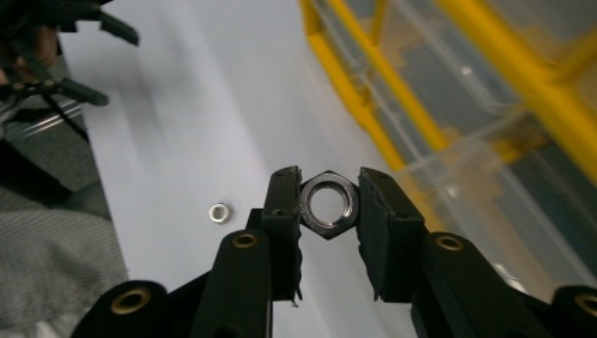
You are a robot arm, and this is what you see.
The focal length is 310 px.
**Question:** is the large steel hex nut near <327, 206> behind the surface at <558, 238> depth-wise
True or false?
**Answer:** true

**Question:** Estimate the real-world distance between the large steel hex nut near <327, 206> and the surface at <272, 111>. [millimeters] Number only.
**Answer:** 139

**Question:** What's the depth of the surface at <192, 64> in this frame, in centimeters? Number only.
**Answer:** 42.7

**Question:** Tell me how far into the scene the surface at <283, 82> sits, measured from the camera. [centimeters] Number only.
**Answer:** 39.8

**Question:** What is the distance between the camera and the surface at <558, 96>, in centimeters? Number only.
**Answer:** 12.5

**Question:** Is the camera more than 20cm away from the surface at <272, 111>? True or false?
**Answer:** true

